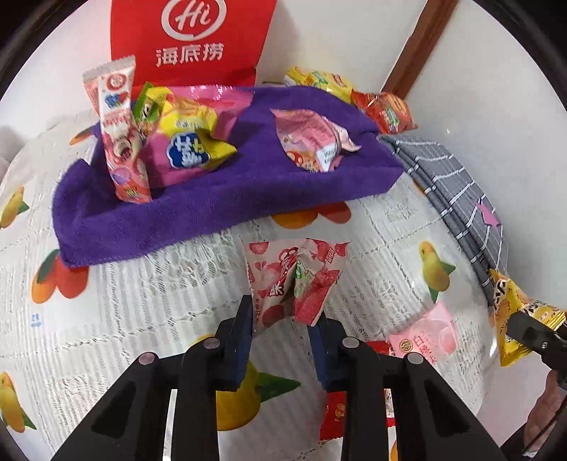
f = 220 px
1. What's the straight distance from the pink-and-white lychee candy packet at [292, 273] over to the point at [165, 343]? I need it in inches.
about 3.7 inches
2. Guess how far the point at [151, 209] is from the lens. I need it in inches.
about 4.9 inches
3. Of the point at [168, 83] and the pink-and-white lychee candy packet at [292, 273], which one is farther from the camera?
the point at [168, 83]
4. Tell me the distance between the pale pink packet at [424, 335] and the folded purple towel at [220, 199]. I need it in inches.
about 7.5 inches
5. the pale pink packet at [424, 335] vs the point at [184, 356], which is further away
the pale pink packet at [424, 335]
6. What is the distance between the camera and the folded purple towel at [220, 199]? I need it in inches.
about 5.7 inches
